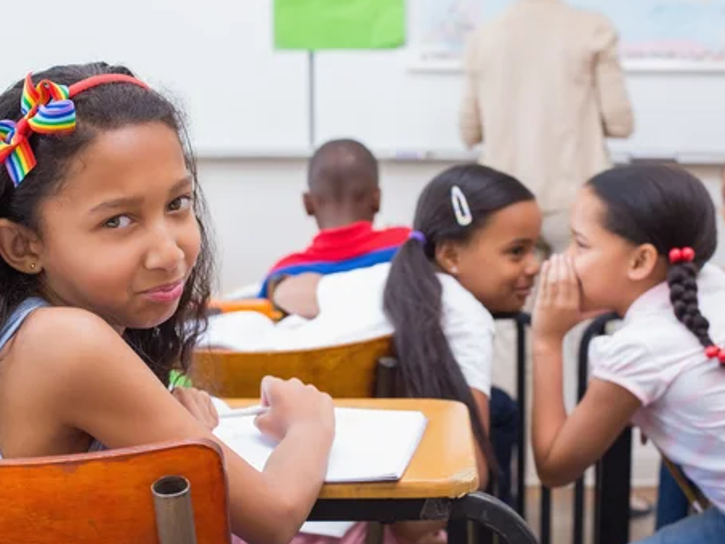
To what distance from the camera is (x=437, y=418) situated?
4.35ft

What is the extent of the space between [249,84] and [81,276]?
10.9ft

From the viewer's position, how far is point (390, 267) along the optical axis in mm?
2037

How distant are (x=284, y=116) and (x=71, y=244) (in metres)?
3.28

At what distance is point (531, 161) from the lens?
3693mm

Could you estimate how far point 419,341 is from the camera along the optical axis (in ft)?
5.78

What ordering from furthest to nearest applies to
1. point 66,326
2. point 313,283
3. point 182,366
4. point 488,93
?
1. point 488,93
2. point 313,283
3. point 182,366
4. point 66,326

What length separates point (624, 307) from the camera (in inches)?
70.1

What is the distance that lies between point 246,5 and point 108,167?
3342 millimetres

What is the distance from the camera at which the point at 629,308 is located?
5.75 feet

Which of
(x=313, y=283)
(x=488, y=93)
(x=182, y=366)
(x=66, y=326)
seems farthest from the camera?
(x=488, y=93)

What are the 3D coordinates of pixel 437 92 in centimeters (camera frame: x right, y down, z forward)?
(28, -67, 427)

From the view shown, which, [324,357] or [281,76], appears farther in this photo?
[281,76]

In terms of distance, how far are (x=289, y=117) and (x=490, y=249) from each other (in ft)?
7.41

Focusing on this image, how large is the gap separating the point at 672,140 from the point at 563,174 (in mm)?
749

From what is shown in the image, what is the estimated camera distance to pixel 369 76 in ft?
14.0

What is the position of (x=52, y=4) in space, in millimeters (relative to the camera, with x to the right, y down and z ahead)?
(-1167, -1007, 4311)

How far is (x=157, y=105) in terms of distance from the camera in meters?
1.15

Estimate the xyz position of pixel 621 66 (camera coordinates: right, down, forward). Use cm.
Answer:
(88, -70, 387)

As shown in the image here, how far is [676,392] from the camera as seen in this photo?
160cm

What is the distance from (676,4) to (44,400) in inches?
143

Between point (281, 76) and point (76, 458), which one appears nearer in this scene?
point (76, 458)

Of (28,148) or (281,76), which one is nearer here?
(28,148)
